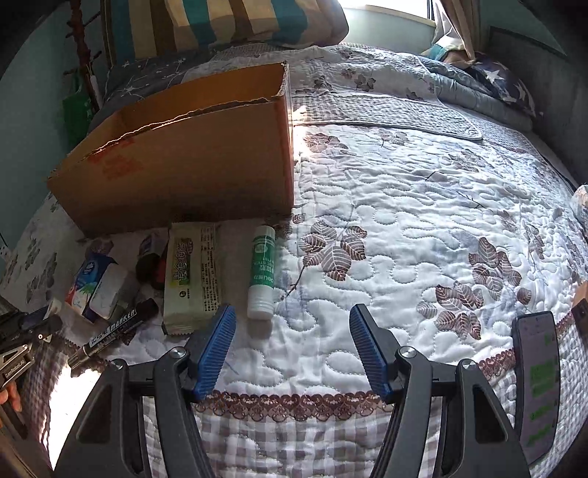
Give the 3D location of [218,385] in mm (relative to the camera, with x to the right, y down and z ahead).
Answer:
(-51, 95, 134)

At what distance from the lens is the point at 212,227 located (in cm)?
21.4

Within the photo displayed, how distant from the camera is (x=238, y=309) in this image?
17.2 cm

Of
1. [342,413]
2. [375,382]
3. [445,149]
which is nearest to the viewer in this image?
[375,382]

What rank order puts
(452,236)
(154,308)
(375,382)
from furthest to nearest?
(452,236) → (154,308) → (375,382)

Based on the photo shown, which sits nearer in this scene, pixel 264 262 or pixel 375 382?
pixel 375 382

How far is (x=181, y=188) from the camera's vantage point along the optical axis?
196mm

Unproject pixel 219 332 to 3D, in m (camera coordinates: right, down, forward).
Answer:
(-0.032, 0.037, 0.094)

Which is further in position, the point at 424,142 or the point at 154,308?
the point at 424,142

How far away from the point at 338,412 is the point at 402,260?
0.136 metres

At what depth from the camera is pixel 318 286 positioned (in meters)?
0.177

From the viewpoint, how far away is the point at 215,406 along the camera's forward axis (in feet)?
0.404

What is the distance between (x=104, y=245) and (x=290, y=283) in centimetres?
26.3

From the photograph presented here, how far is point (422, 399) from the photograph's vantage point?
0.162 ft

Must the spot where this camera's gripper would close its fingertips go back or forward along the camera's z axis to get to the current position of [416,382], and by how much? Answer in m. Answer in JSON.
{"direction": "back", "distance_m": 0.072}

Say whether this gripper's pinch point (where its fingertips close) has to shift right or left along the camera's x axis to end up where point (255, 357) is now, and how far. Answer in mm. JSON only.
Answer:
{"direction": "left", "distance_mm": 26}

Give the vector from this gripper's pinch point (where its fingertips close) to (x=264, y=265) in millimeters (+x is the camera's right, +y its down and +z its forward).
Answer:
(-21, -25, 47)

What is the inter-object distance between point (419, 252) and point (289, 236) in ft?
0.409

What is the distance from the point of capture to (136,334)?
16.0 centimetres

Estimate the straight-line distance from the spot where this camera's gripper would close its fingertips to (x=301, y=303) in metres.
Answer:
0.042

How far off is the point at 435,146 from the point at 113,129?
593mm

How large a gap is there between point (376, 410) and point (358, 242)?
0.143m

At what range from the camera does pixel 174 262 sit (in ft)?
0.601

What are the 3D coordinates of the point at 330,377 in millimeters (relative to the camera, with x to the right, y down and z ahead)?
(27, 84, 133)

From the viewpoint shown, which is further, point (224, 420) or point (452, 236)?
point (452, 236)

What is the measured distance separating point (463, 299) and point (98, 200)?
398 mm

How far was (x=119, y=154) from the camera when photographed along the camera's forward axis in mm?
154
